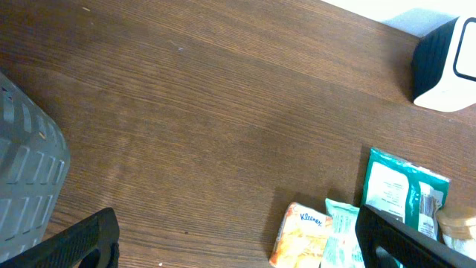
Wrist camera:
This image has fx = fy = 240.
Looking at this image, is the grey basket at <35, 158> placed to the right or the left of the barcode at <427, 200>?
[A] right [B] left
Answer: [B]
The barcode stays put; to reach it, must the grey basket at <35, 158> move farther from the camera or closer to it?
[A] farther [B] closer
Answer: [A]
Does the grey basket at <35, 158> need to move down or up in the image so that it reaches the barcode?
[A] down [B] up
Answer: [A]
